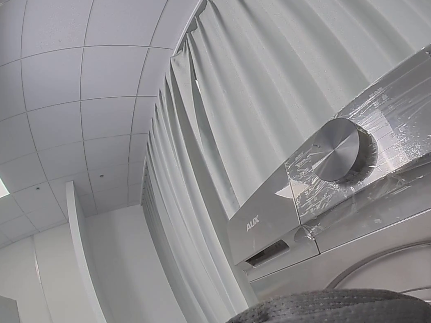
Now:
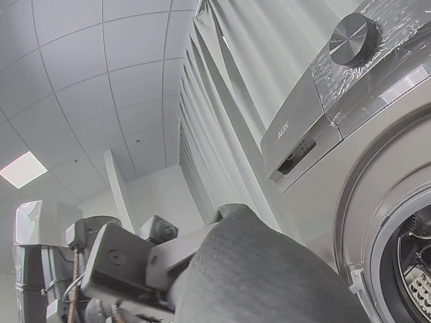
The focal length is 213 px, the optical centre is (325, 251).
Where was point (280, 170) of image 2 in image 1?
[249, 261]
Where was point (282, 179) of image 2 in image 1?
[250, 270]
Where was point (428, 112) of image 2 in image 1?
[416, 244]
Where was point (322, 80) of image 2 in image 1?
[299, 184]
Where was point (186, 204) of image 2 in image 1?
[145, 247]
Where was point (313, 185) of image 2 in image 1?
[284, 286]
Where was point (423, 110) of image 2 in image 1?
[411, 243]
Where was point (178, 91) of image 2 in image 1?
[147, 130]
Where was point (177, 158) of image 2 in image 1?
[140, 197]
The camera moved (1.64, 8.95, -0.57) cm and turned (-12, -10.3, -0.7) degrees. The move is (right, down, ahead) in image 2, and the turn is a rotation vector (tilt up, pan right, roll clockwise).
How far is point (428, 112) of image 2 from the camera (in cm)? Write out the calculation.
Match in image 1: (416, 244)
Lens distortion: too large to triangulate
Estimated depth ≈ 16.6 cm
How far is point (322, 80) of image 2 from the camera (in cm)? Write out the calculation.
Match in image 1: (299, 184)
Lens distortion: too large to triangulate
Estimated depth ≈ 22.1 cm
